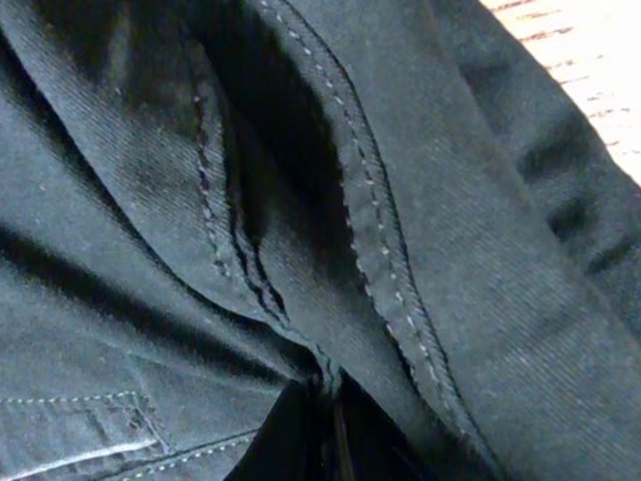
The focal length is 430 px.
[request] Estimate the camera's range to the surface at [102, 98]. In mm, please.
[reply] It's roughly 84 millimetres from the lens.
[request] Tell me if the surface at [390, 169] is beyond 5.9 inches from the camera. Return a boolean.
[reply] False
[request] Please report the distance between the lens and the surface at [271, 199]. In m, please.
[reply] It's 0.086 metres away.
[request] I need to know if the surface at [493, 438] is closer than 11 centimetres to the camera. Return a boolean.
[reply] True
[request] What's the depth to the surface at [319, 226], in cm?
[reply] I'd say 8.6 centimetres.
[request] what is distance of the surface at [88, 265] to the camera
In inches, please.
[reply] Estimated at 4.2 inches.
